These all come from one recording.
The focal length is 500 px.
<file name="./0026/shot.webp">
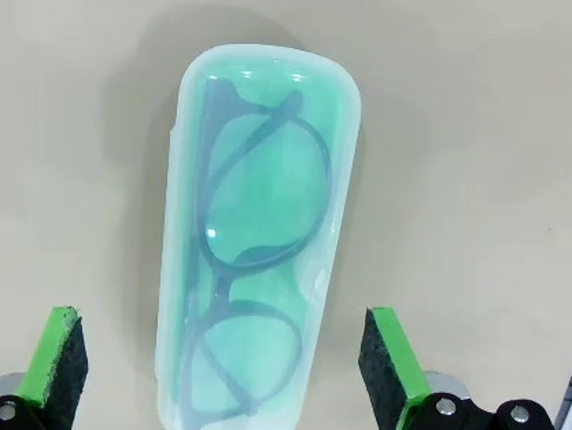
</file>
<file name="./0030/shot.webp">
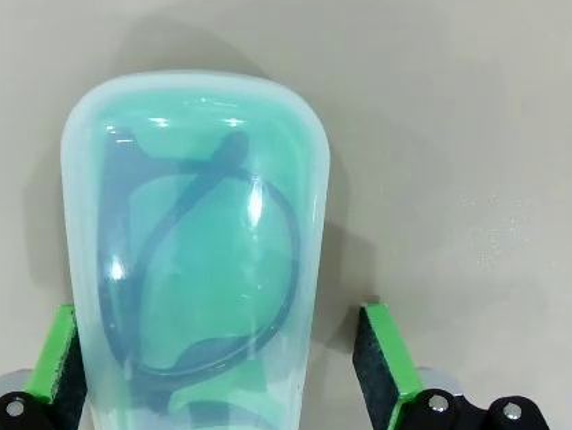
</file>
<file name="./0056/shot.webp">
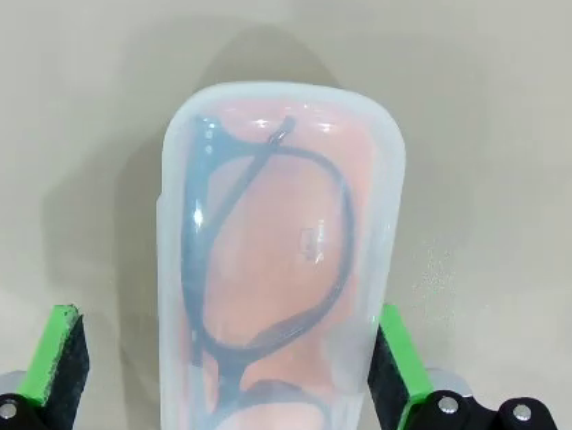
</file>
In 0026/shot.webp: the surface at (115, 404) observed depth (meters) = 0.221
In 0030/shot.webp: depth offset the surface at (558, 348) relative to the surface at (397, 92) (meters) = 0.040
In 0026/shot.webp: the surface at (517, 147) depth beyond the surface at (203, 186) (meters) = 0.034
